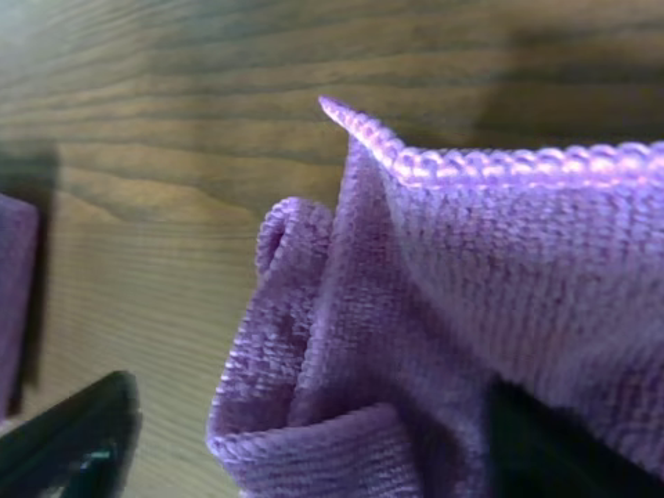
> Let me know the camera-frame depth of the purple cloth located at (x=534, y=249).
8.9 cm
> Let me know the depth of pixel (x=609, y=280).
8.8 cm
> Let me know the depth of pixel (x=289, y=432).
9.2 cm
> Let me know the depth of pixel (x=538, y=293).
9.4 cm
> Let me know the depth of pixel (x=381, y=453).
9.6 cm
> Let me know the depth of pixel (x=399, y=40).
13.9 cm
